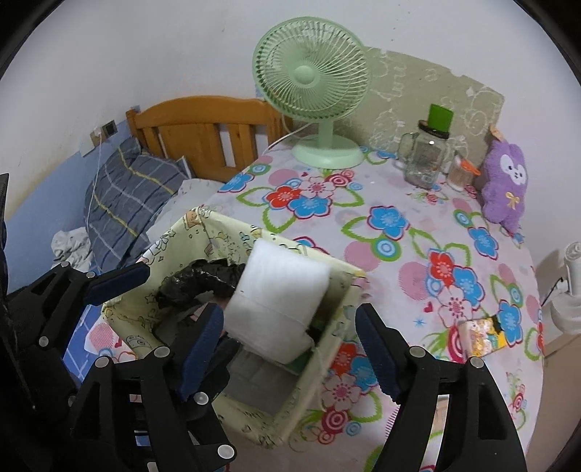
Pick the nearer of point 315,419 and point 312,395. Point 312,395 is closest.
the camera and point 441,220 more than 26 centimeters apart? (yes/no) Yes.
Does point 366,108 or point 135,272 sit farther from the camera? Point 366,108 is farther.
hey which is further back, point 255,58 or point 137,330 Point 255,58 is farther.
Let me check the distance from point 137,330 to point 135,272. Approximately 7.0 centimeters.
